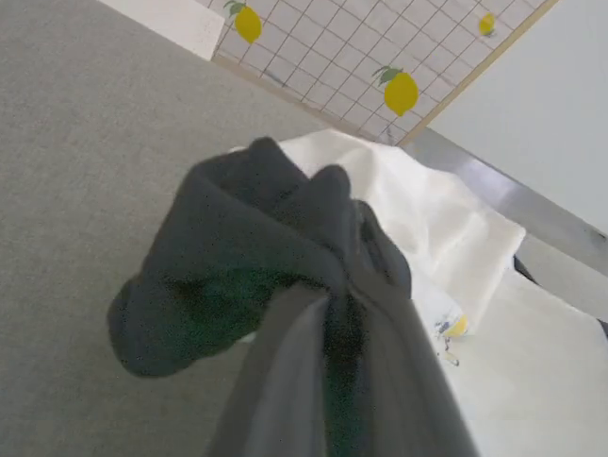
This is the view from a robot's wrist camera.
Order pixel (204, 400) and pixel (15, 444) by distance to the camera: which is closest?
Pixel (15, 444)
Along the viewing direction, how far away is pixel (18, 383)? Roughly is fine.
Approx. 191mm
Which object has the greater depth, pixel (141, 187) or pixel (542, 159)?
Pixel (542, 159)
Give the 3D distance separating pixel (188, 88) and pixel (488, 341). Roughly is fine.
Approx. 295mm
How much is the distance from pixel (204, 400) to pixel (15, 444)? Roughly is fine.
Approx. 75mm
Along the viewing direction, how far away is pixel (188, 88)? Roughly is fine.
Approx. 350mm
